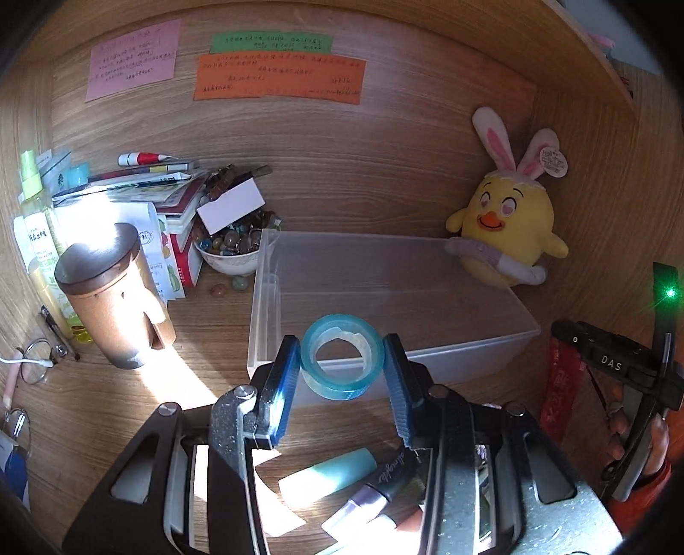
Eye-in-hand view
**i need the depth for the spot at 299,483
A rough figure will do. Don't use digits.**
Fourteen centimetres.

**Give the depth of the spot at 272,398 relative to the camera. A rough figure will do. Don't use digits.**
Seven centimetres.

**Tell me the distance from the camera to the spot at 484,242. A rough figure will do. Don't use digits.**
Thirty-two centimetres.

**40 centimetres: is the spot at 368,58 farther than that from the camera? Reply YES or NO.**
NO.

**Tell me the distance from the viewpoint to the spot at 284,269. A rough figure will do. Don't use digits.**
Twenty-nine centimetres.

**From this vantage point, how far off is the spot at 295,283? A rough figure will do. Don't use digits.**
Thirty-one centimetres.

